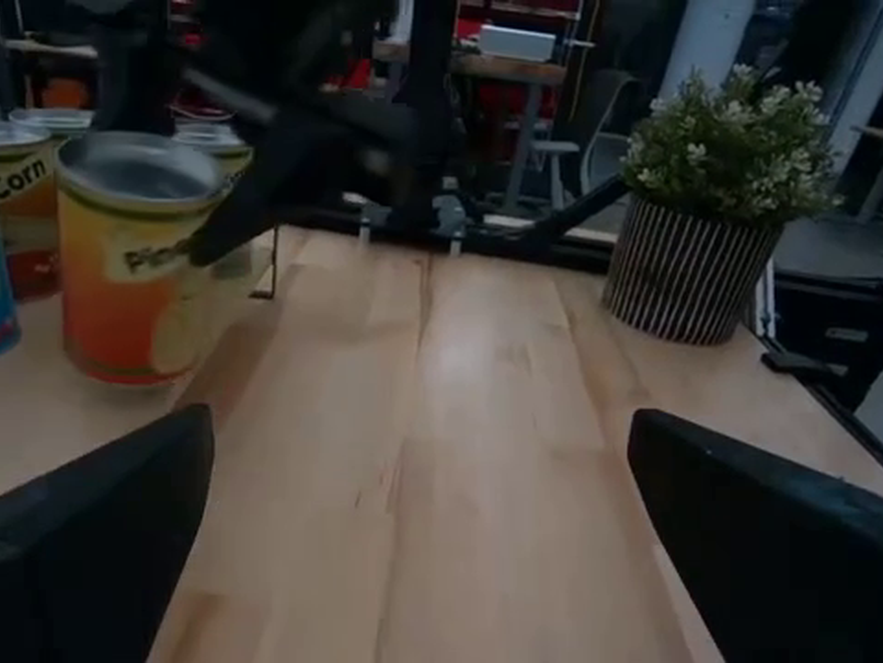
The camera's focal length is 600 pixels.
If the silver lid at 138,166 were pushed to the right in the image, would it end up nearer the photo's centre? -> yes
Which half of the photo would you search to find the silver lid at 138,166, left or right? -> left
